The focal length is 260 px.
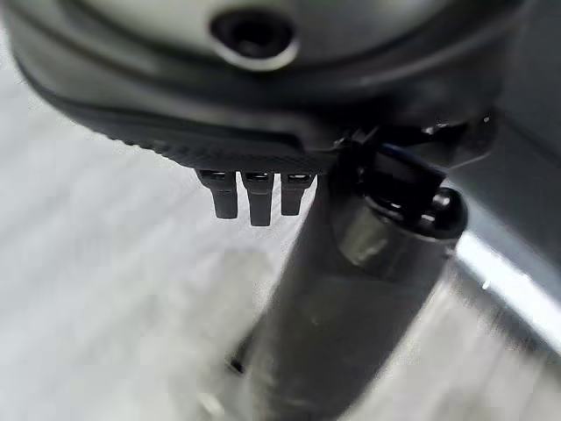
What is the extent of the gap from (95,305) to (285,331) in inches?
21.42

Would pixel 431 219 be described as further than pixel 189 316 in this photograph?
No

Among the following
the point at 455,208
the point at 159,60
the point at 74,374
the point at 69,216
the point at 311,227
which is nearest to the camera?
the point at 159,60

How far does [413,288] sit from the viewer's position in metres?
0.066

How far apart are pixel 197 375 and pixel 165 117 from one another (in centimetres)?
56.4

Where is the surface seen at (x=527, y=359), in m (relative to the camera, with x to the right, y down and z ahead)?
(0.528, 0.312, 0.597)

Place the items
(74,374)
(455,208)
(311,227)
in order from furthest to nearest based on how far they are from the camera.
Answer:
1. (74,374)
2. (311,227)
3. (455,208)

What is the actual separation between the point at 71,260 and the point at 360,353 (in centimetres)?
62.5

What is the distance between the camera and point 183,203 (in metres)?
0.600

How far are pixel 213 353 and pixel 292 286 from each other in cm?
48.2

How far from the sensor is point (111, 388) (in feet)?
1.537

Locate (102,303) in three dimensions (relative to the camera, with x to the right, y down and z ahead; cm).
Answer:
(-36.4, 15.9, 51.2)

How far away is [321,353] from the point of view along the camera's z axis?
124 millimetres

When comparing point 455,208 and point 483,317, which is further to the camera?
point 483,317

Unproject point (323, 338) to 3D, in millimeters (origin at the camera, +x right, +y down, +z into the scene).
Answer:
(13, 52, 118)

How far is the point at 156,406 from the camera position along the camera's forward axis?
471 mm

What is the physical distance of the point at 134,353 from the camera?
492mm

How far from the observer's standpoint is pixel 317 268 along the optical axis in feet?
0.330

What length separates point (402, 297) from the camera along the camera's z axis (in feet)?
0.321

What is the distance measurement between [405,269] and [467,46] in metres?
0.045

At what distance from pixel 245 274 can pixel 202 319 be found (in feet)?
0.392

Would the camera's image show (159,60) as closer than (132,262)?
Yes

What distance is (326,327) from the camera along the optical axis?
11.4 cm
